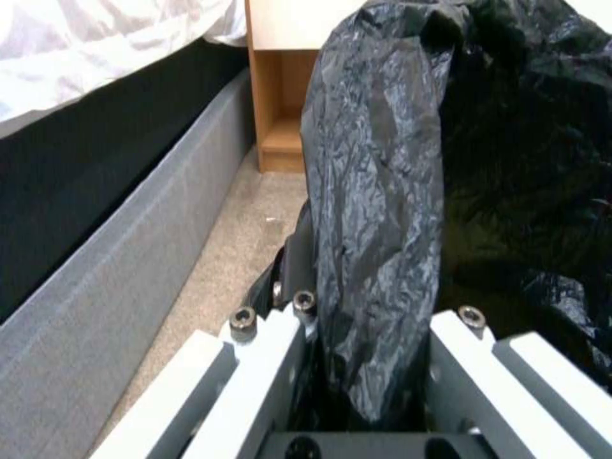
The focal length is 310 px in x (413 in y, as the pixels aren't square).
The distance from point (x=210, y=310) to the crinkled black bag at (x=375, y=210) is 57 cm.
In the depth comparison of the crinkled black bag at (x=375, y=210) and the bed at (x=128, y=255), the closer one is the crinkled black bag.
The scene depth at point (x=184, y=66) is 69 cm.
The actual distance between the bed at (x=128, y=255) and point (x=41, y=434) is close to 20 cm.
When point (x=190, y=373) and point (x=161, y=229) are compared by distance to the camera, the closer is point (x=190, y=373).
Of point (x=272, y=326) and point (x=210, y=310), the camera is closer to point (x=272, y=326).
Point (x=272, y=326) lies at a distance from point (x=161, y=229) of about 54 cm.
